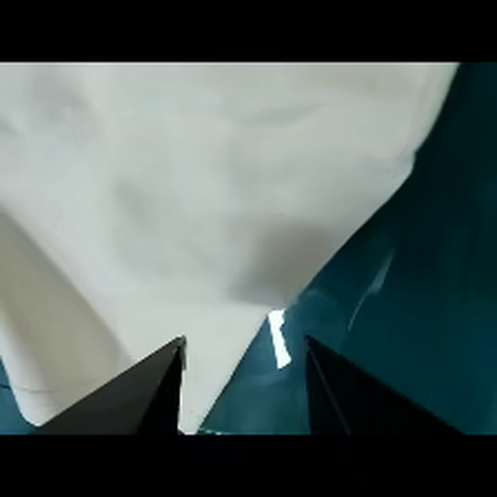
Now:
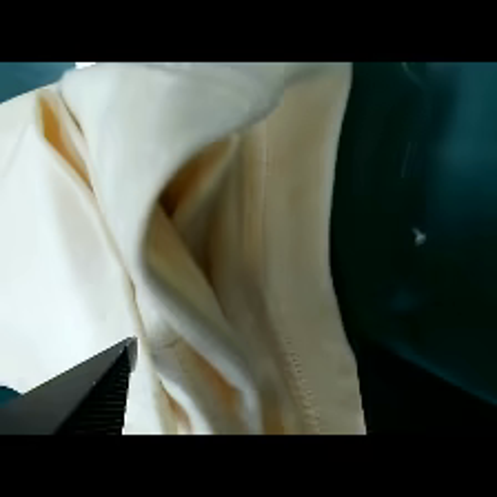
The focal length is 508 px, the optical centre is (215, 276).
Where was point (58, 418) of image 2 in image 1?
on the gripper
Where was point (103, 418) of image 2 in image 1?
on the gripper
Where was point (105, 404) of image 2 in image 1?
on the gripper
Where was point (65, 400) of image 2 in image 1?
on the gripper
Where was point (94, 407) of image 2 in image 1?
on the gripper
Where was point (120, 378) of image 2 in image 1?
on the gripper
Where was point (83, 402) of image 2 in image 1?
on the gripper
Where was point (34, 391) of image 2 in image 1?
on the gripper
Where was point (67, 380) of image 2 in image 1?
on the gripper
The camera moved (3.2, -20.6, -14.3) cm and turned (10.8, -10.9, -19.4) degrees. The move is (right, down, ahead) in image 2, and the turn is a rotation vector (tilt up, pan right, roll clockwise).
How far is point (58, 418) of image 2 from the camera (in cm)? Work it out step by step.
Same point in image 1: it moves with the camera, so can't triangulate
Estimated depth ≈ 11.3 cm
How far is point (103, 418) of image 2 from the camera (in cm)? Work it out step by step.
Same point in image 1: it moves with the camera, so can't triangulate
Estimated depth ≈ 14.2 cm
